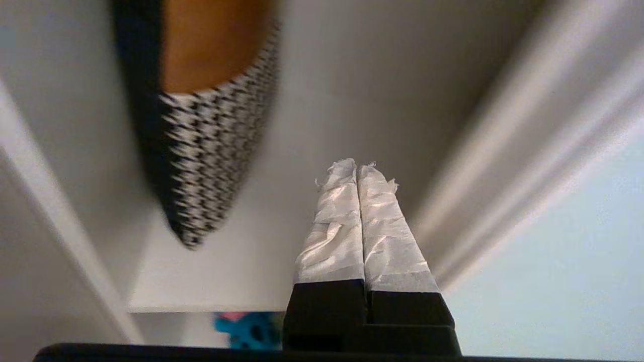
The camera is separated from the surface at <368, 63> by 0.696 m.
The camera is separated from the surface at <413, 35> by 0.652 m.
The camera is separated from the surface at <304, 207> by 0.505 m.
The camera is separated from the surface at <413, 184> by 0.591 m.
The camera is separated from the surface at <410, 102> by 0.778 m.
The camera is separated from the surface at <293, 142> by 0.615 m.
